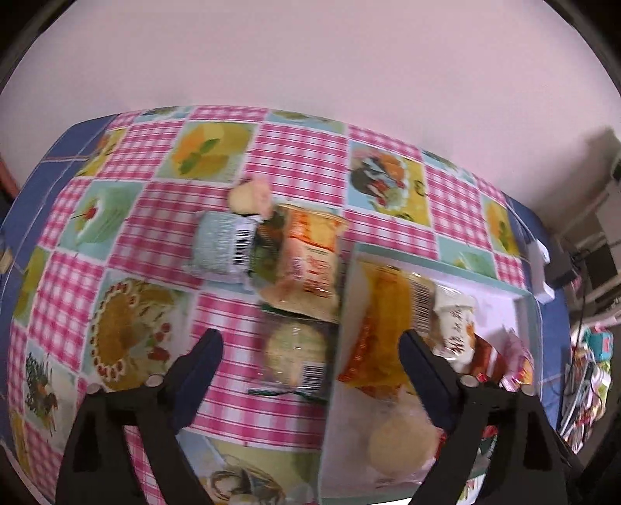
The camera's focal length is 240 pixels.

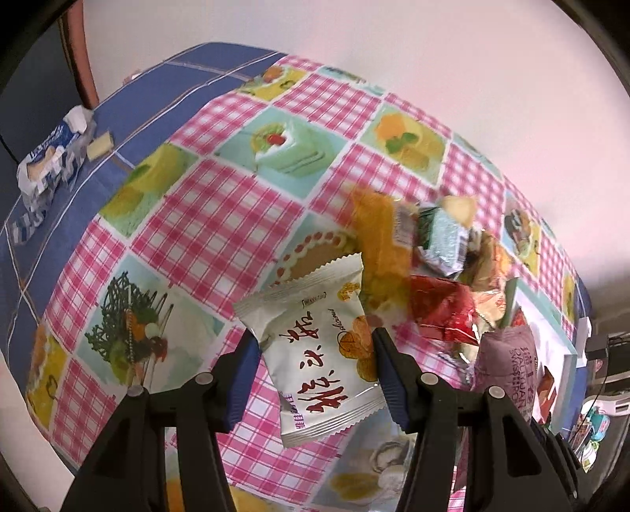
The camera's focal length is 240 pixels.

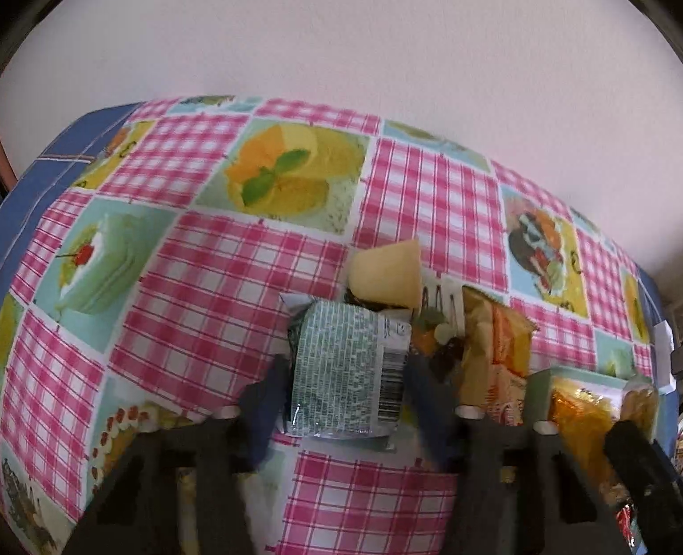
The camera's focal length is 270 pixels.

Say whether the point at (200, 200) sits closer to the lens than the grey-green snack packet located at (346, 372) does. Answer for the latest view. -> no
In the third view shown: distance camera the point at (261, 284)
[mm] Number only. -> 150
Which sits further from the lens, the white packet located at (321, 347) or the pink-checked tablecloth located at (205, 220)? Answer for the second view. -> pink-checked tablecloth
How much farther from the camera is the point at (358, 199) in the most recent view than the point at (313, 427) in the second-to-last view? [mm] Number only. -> 91
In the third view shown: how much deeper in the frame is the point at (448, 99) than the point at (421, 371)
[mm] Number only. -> 115
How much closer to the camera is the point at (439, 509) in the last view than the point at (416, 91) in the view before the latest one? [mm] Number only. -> 191
